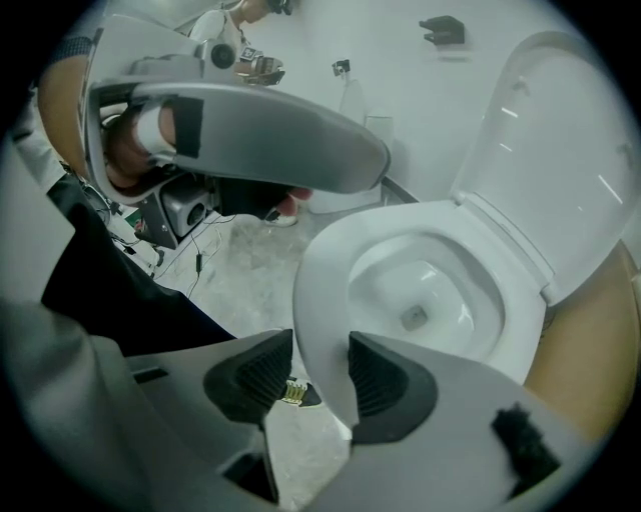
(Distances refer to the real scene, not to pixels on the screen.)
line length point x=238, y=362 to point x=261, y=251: 97 cm
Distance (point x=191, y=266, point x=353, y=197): 136 cm
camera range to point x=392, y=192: 110 cm
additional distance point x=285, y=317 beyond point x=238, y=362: 62 cm
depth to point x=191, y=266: 100 cm
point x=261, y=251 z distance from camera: 94 cm
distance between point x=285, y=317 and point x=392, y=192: 117 cm
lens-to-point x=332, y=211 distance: 106 cm
